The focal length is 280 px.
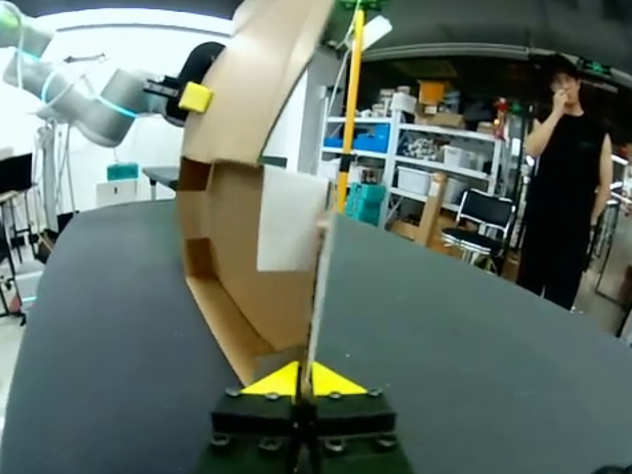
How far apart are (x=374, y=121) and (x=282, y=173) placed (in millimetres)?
3225

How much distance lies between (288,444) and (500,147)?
2.63 m

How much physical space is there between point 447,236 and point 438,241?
1246 millimetres

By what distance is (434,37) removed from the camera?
2.46m

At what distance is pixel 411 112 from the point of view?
2625mm

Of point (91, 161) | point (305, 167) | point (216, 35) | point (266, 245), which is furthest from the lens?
point (305, 167)

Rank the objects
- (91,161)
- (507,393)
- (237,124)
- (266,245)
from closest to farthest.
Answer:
(266,245) < (237,124) < (507,393) < (91,161)

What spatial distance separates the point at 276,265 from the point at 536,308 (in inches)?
17.80

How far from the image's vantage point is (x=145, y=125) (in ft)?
7.95

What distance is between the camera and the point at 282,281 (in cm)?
18.0

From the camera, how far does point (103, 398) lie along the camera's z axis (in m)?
0.12

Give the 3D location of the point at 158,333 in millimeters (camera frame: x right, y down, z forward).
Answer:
(-134, 81, 201)

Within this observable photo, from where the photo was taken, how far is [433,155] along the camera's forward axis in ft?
8.41

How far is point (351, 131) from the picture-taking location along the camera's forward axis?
3.567 feet

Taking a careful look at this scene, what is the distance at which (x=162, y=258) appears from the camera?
346mm

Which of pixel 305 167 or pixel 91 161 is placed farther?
pixel 305 167

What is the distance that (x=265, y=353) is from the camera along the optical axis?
203 millimetres

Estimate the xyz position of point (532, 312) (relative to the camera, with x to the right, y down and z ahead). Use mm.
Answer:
(340, 109, 326)

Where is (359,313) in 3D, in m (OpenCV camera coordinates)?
(0.047, 0.080, 0.285)

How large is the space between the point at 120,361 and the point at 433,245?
2656 mm

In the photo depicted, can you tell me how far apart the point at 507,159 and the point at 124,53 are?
13.569ft

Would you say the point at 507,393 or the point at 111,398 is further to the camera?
the point at 507,393

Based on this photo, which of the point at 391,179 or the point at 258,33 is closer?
the point at 258,33
